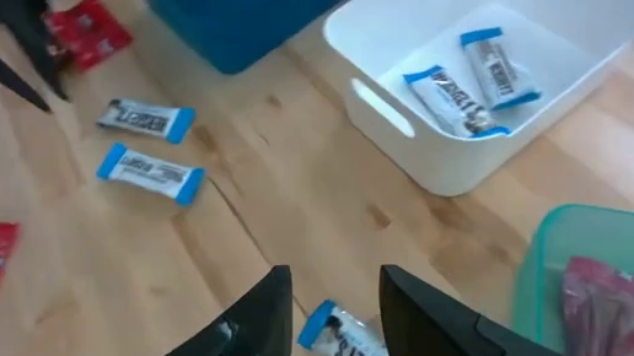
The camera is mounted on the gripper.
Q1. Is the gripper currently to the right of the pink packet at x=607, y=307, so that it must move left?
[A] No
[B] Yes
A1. A

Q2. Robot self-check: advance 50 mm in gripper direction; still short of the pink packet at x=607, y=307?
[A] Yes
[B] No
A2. A

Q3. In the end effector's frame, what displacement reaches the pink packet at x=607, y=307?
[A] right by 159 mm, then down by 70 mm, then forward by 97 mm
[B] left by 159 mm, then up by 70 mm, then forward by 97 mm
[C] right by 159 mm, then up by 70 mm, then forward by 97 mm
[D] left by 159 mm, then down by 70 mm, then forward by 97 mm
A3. A

